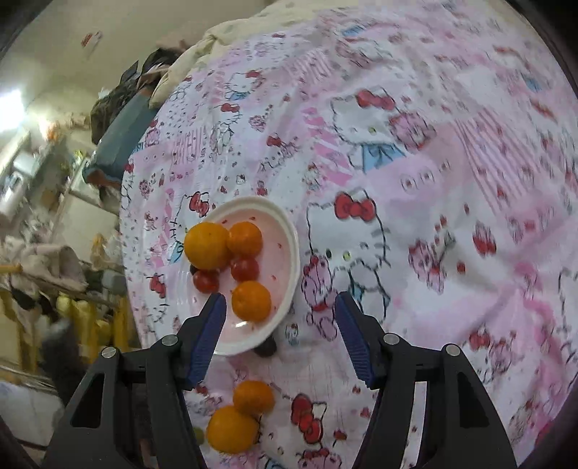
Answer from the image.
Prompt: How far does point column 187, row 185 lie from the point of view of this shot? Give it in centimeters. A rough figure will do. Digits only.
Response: 40

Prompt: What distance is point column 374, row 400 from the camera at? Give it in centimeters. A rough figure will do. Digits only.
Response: 14

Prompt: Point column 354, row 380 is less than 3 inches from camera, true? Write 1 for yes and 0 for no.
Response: 0

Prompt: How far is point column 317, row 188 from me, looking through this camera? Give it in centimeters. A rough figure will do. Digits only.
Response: 24

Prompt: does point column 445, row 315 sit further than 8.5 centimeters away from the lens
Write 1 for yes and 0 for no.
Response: 1

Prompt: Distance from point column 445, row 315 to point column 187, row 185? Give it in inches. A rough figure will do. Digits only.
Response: 17

